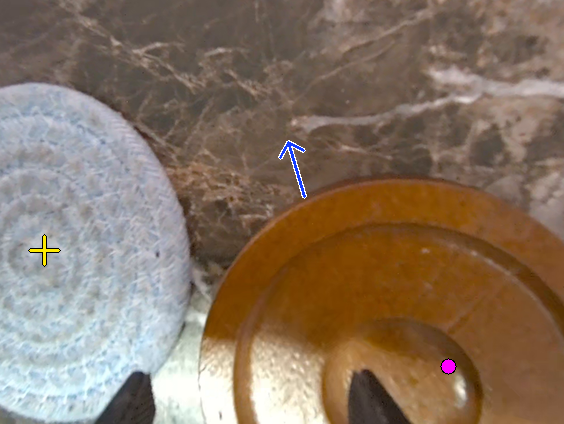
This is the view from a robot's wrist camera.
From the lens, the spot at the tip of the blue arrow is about eleven centimetres away.
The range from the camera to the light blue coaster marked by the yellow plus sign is twelve centimetres.
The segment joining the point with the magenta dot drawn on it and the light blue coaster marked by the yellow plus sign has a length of twelve centimetres.
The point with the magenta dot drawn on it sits eleven centimetres from the camera.
